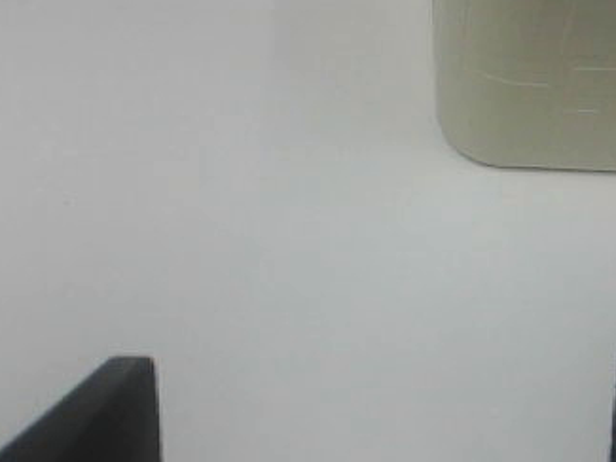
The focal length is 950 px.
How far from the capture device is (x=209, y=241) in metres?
0.43

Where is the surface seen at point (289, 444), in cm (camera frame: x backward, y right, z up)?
(-37.5, -0.7, -8.2)

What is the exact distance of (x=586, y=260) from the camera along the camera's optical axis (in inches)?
16.75

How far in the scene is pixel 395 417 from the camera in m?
0.38

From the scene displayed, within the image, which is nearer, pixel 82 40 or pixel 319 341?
pixel 319 341

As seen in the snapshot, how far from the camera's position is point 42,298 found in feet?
1.36

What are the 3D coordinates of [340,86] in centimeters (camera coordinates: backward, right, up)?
(-48.9, 1.7, 7.5)

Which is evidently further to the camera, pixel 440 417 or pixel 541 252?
pixel 541 252

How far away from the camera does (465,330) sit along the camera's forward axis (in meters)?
0.40

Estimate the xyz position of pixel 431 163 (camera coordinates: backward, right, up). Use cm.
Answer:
(-45.8, 6.0, 3.3)

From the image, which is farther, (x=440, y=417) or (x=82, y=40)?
(x=82, y=40)

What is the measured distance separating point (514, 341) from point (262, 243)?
0.12m

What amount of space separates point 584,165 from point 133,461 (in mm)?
374

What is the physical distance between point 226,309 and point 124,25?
188 millimetres

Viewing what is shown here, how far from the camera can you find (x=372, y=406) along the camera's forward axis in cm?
38.4

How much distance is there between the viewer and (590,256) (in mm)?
427

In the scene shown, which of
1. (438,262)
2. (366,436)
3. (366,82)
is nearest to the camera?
(366,436)

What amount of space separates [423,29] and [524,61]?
0.14m

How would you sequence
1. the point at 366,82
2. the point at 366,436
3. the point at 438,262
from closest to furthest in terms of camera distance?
the point at 366,436
the point at 438,262
the point at 366,82

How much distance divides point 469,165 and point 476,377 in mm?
114

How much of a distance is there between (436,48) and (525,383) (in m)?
0.18

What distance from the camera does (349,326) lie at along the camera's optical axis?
406mm

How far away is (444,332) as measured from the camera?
1.324 ft
